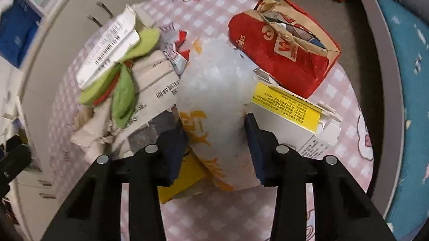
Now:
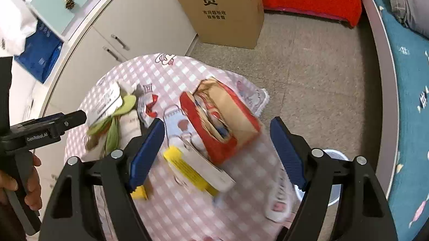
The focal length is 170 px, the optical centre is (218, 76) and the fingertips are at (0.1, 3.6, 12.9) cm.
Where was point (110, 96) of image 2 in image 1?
[117, 32]
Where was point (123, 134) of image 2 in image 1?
[144, 87]
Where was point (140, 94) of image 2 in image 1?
[160, 33]
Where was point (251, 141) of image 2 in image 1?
[332, 66]
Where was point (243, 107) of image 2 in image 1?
[319, 26]
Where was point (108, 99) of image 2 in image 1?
[114, 37]
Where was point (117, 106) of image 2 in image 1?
[132, 44]
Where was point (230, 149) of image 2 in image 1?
[324, 69]
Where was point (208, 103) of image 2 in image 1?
[286, 17]
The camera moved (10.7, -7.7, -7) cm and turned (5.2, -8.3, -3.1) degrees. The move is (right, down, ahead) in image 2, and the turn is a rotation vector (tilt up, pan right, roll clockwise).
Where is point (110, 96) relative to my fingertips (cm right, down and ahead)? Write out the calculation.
Match in image 1: (117, 32)
Lens distortion: too large to triangulate
Estimated depth ≈ 25.4 cm
Right of the camera ≈ -19.2 cm
Down from the camera ≈ 3.7 cm
From the fingertips = (right, down, depth) − fingertips = (-19.2, 3.7, 25.4) − (0.1, 3.6, 12.9) = (-19.3, 0.1, 12.5) cm
Is that point where the fingertips would close? no
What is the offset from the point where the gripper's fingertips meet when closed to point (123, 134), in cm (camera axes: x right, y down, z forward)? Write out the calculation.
Match in image 1: (144, 87)
Lens distortion: too large to triangulate
Estimated depth ≈ 23.5 cm
Right of the camera ≈ -15.6 cm
Down from the camera ≈ 9.7 cm
From the fingertips = (right, down, depth) − fingertips = (-15.6, 9.7, 23.5) − (0.1, 3.6, 12.9) = (-15.7, 6.1, 10.6) cm
Is that point where the fingertips would close? no
